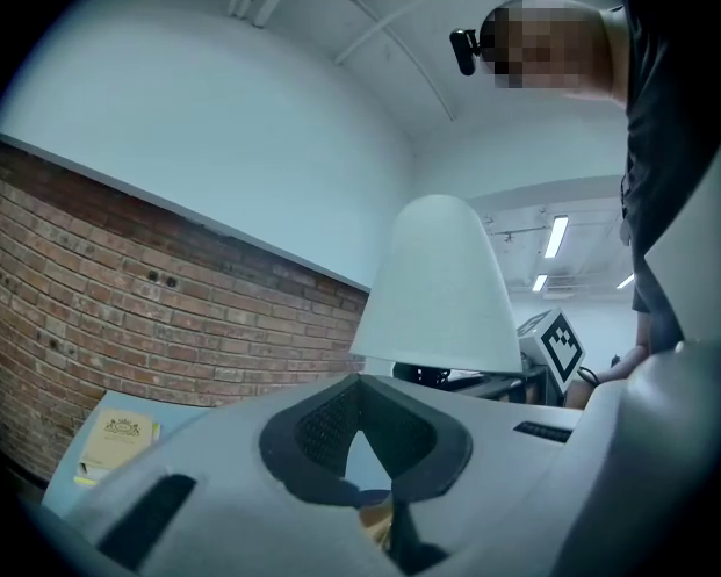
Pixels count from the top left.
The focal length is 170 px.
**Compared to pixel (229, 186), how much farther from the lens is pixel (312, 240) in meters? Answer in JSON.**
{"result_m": 0.242}

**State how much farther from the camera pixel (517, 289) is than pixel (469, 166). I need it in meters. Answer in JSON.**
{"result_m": 2.947}

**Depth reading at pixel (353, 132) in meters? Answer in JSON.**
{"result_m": 0.918}

